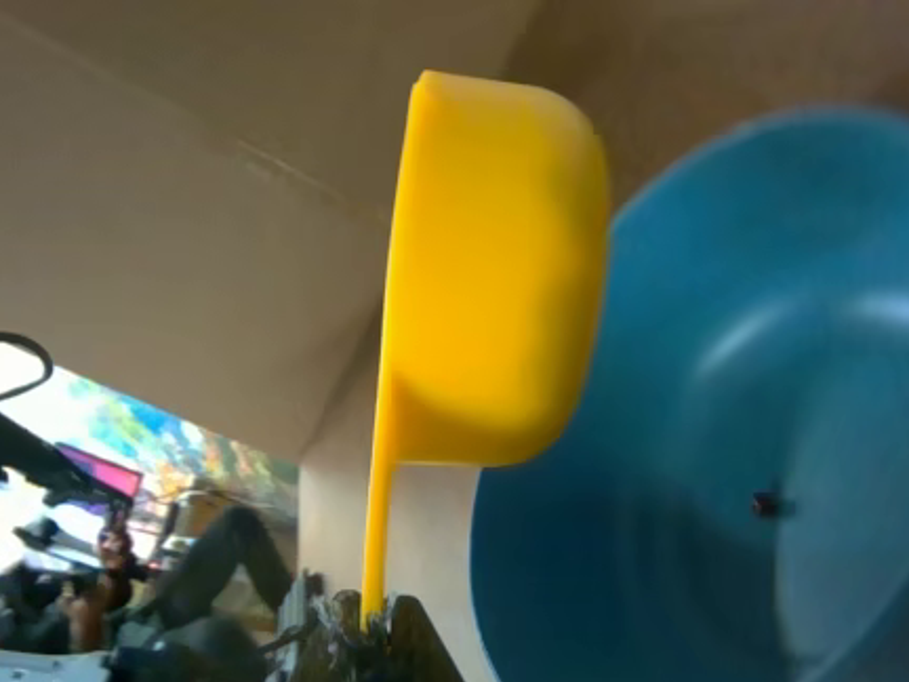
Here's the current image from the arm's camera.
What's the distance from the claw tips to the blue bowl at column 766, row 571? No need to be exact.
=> approx. 6 inches
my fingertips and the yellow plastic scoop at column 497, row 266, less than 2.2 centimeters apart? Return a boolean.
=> false
